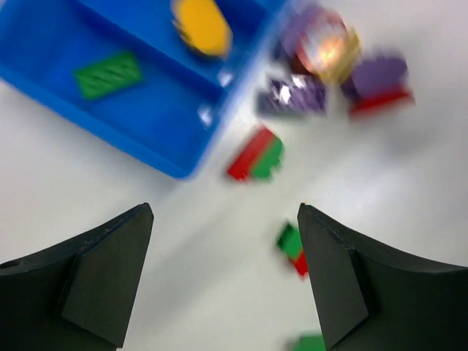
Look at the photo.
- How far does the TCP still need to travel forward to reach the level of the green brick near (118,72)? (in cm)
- 19.3 cm
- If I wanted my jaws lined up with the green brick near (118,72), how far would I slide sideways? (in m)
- 0.116 m to the left
